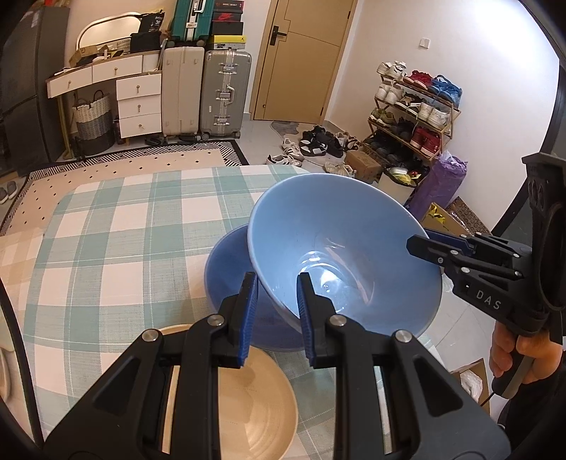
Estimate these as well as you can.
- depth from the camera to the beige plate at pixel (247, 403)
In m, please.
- about 0.213m
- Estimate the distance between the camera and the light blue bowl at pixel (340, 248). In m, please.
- about 0.227m
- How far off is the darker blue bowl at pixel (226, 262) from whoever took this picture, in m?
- about 0.308m
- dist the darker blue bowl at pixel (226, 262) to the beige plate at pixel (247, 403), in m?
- about 0.211m
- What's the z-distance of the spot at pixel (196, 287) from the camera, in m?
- about 0.355m
